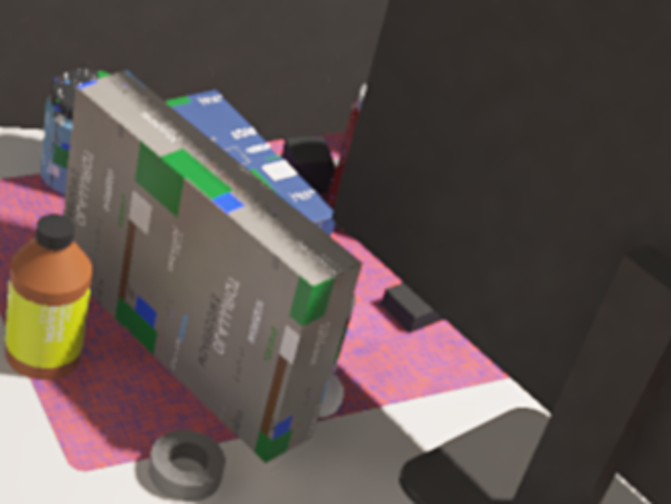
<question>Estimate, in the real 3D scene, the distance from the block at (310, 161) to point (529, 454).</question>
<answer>14.9 inches</answer>
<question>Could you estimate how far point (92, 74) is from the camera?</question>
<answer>52.1 inches</answer>
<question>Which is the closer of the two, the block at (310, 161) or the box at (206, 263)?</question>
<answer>the box</answer>
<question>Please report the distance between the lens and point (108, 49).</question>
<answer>66.3 inches</answer>
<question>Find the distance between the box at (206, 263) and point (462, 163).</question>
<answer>8.3 inches</answer>
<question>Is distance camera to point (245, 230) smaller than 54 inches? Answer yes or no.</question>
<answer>yes</answer>
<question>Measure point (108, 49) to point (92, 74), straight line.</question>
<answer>14.5 inches</answer>
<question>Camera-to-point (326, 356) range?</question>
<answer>43.0 inches</answer>
